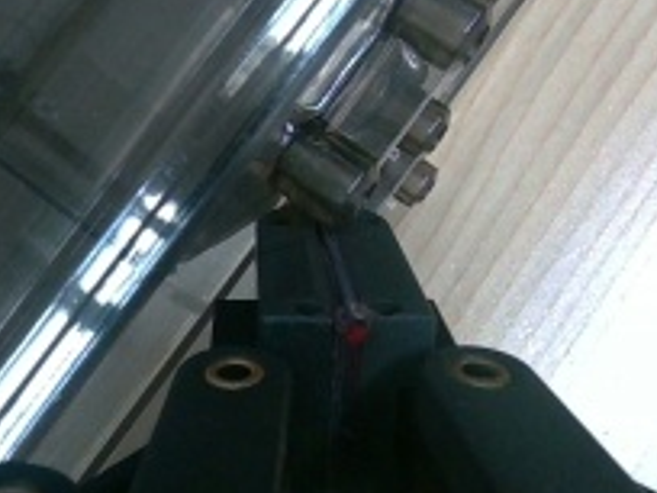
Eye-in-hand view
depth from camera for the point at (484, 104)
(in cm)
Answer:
Looks like 18.1 cm.
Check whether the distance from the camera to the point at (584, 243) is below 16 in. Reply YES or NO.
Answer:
YES
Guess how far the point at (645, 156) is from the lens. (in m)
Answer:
I'd estimate 0.177 m.
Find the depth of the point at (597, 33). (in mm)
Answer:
183 mm or so.
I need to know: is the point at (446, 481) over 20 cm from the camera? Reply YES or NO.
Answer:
NO
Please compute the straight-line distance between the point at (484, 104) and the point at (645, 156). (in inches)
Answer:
Close to 1.6 in.
